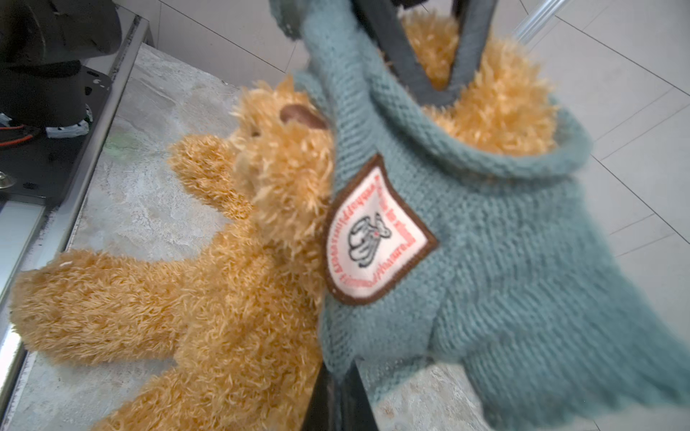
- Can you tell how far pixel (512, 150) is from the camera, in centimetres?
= 7.7
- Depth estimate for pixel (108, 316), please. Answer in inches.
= 6.9
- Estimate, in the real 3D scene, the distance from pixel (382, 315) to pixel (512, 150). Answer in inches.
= 2.5
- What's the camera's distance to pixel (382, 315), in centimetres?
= 8.0
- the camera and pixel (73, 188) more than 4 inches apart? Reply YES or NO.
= YES
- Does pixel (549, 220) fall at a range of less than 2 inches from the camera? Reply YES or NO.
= NO
